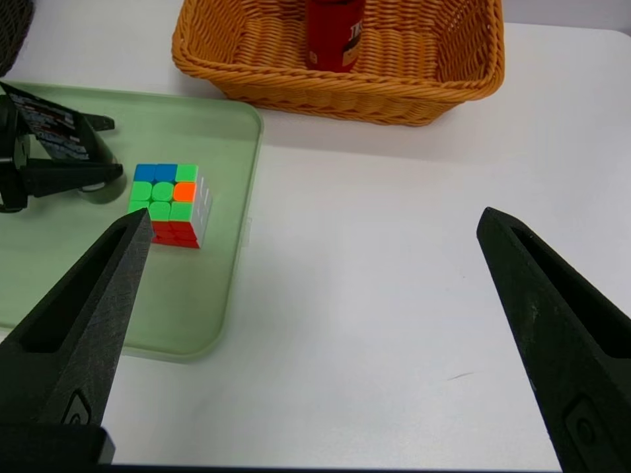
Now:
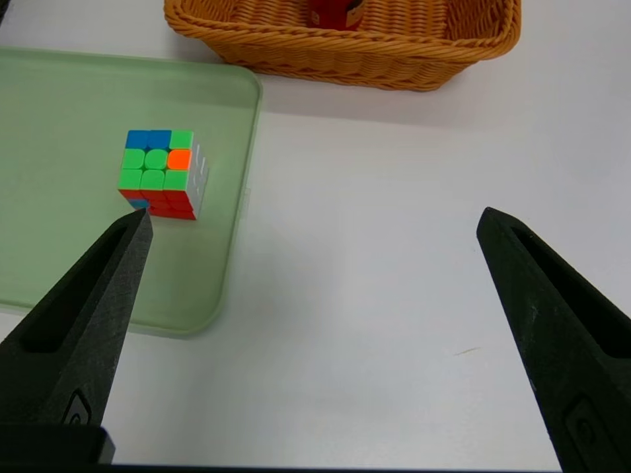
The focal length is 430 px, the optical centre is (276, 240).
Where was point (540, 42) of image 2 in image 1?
[525, 80]
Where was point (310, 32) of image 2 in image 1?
[308, 73]
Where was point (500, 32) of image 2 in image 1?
[485, 74]
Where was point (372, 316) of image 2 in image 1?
[368, 342]
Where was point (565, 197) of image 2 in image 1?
[551, 227]
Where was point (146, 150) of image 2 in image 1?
[153, 183]
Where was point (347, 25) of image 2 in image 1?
[343, 64]
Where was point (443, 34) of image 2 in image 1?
[434, 73]
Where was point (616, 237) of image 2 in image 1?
[600, 266]
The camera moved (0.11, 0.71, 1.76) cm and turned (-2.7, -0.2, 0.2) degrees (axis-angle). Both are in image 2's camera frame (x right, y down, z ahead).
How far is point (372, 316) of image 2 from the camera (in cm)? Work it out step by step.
Same point in image 1: (368, 342)
Lens distortion: small
Corrected for the turn = (368, 342) rotated by (2.7, 0.2, -0.2) degrees = (369, 321)
Disparity in y = 321 − 316 = 5 px, too small to triangulate
Estimated depth ≈ 35.0 cm
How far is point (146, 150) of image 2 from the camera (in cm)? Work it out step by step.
Same point in image 1: (153, 183)
Lens distortion: small
Corrected for the turn = (153, 183) rotated by (2.7, 0.2, -0.2) degrees = (153, 163)
Disparity in y = 163 − 150 = 13 px
Pixels from centre = 163 − 240 = -77 px
Depth = (focal length × move down − pixels from centre × move ahead) / disparity = (430 × 0.71 − (-77) × 1.76) / 13 = (305.3 − (-135.52)) / 13 = 440.82 / 13 = 33.9 cm
